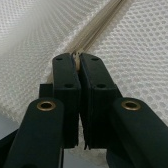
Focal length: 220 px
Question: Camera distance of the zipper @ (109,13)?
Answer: About 0.167 m

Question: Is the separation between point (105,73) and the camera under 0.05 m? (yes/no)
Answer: No

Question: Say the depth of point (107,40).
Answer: About 0.149 m

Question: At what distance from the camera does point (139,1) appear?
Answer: About 0.181 m

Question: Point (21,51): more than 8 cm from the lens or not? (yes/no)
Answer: Yes

